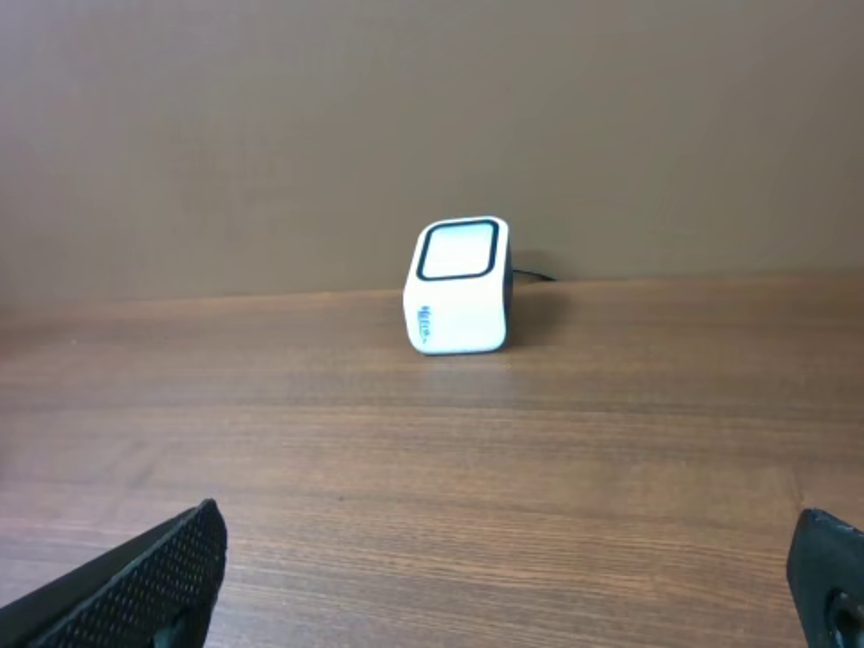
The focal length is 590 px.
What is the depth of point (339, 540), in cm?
34.2
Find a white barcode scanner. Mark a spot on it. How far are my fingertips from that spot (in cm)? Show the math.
Where the fingertips would meet: pixel (506, 536), depth ≈ 9.5 cm
White barcode scanner: pixel (459, 285), depth ≈ 50.3 cm
Forward = object depth − fingertip depth = 50.3 − 9.5 = 40.8 cm
Right of the fingertips ≈ -4.1 cm
Down from the fingertips ≈ -6.6 cm
Distance = √(forward² + right² + down²) = √(40.8² + (-4.1)² + (-6.6)²) = 41.5 cm
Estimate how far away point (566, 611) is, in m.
0.281
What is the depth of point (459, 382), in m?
0.481
